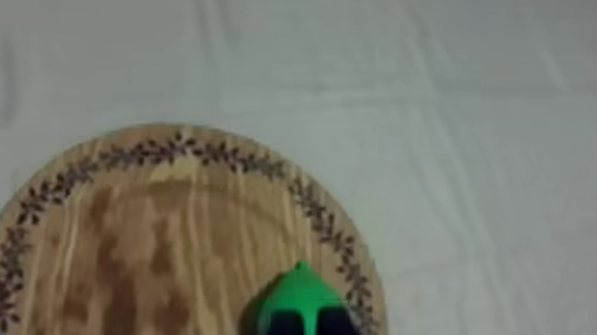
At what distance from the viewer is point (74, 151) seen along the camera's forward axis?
1.689 feet

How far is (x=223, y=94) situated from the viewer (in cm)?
59.5

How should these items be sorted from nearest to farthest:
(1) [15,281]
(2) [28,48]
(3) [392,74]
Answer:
(1) [15,281], (2) [28,48], (3) [392,74]

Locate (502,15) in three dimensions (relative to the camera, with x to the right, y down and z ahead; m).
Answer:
(0.268, -0.197, 0.787)

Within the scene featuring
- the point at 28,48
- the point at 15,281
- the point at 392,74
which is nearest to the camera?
the point at 15,281

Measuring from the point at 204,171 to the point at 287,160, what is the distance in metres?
0.080

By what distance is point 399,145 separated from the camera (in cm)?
63.4

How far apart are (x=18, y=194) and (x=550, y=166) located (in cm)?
56.3

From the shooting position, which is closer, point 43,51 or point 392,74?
point 43,51

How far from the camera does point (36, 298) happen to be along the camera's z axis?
0.453 metres

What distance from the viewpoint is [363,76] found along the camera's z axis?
65.6 centimetres

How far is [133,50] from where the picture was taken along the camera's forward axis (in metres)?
0.588

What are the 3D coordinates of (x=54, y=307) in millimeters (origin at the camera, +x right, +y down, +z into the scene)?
(-187, 109, 456)

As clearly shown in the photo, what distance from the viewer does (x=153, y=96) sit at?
571mm

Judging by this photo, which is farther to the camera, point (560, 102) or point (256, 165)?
point (560, 102)

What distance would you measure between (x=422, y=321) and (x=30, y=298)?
0.337 m

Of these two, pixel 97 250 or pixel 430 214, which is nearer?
pixel 97 250

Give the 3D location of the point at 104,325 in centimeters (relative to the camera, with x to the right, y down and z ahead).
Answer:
(-15.0, 12.3, 46.6)

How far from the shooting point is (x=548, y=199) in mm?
675

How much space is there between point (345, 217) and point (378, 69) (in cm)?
18.1

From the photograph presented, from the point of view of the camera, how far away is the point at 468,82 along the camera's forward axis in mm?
707

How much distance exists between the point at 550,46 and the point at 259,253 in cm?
50.9

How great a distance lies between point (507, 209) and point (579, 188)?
125 millimetres
